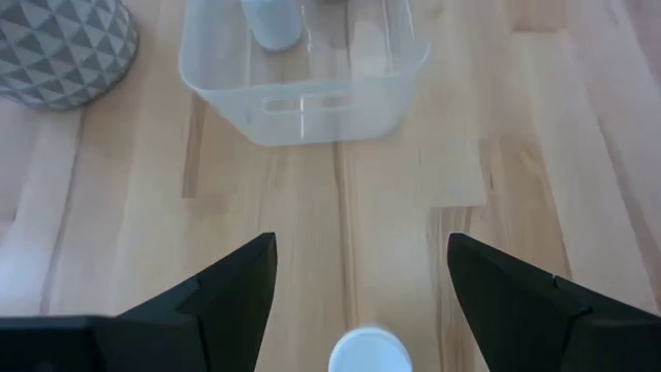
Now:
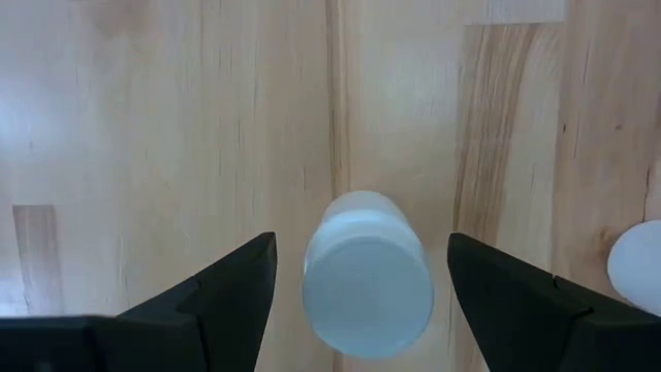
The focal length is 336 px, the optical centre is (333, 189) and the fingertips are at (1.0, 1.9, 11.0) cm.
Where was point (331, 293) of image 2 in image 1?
out of view
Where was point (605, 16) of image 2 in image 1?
[512, 201]
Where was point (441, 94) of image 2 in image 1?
[416, 252]
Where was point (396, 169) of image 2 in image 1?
[391, 305]
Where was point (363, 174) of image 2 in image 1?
[367, 309]
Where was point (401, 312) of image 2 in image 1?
out of view
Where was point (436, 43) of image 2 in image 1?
[409, 219]
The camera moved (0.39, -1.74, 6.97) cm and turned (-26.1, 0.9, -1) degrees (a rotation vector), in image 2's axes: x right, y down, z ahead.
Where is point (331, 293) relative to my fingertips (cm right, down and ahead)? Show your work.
Match in image 1: out of view, so can't triangulate
Depth by eye ≈ 9.1 cm
Right of the camera = (x - centre x) × depth / focal length = (331 - 333) × 9.1 / 336 = -0.1 cm
Down from the camera = (y - centre y) × depth / focal length = (293 - 189) × 9.1 / 336 = 2.8 cm
From the fingertips = (right, down, depth) - fingertips = (-0.1, 2.8, 9.1) - (1.0, 1.9, 11.0) = (-1.1, 0.9, -1.9) cm
Would the fingertips close on that exact spot? yes
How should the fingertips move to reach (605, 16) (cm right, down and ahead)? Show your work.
Match in image 1: (512, 201)
Lens distortion: small
Corrected for the turn = (512, 201) rotated by (26.1, -0.9, 1) degrees = (522, 43)
Shift in x = 522 - 605 = -83 px
Pixels from centre = 522 - 333 = 189 px
Depth = (focal length × move right - pixels from centre × move ahead) / shift = (336 × 0.39 - 189 × 6.97) / (-83) = (131.04 - 1317.33) / (-83) = -1186.29 / (-83) = 14.3 cm
Right of the camera ≈ 11.8 cm
Down from the camera ≈ -7.5 cm
From the fingertips = (right, down, depth) - fingertips = (11.8, -7.5, 14.3) - (1.0, 1.9, 11.0) = (10.8, -9.4, 3.3) cm
Would the fingertips close on that exact spot? no
